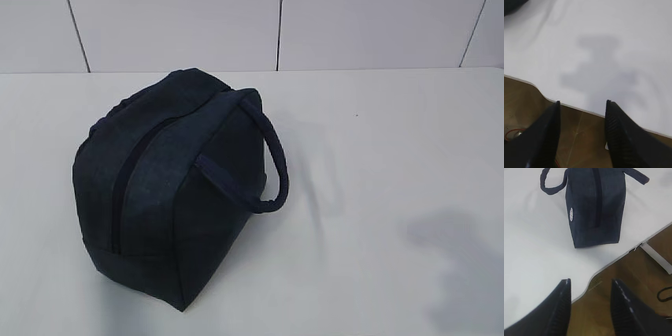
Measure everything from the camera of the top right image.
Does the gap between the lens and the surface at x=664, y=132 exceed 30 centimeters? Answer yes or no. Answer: Yes.
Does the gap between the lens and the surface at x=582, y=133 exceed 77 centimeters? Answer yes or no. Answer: Yes.
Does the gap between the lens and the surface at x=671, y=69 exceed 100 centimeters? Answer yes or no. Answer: No.
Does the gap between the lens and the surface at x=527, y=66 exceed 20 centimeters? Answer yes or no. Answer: Yes.
